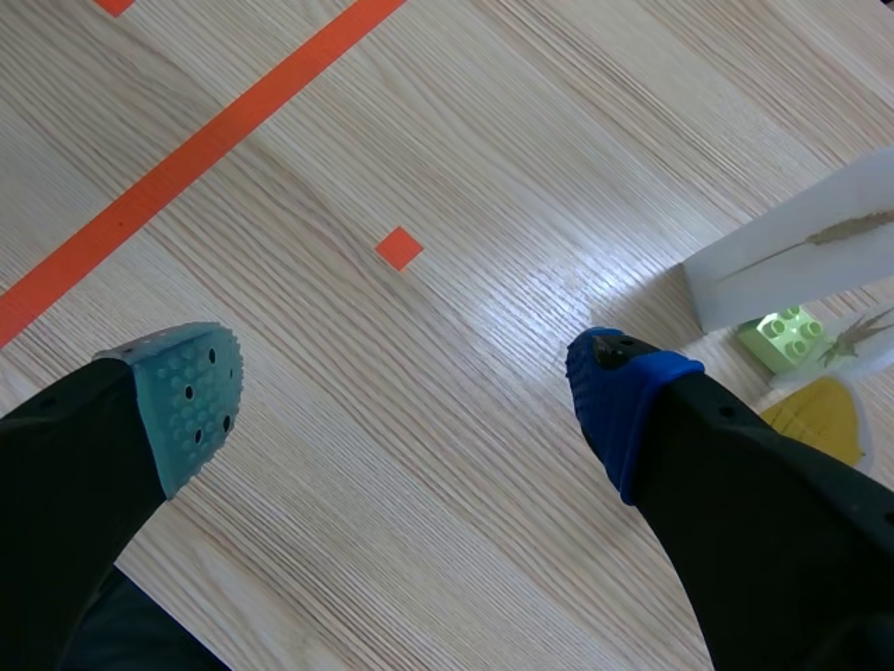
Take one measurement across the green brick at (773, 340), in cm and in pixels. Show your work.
True size ≈ 3.7 cm
Edges: (757, 358), (804, 310)
Size in the image = √((804 − 757)² + (358 − 310)²) = 67 px
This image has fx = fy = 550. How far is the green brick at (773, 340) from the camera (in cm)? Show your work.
Distance from the camera = focal length × true size / size in the image = 550 × 3.7 / 67 = 30.4 cm
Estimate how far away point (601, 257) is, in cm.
32.9
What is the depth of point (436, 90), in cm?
33.3
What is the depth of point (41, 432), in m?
0.071
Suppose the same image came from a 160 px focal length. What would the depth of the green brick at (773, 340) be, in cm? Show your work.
Distance from the camera = focal length × true size / size in the image = 160 × 3.7 / 67 = 8.8 cm
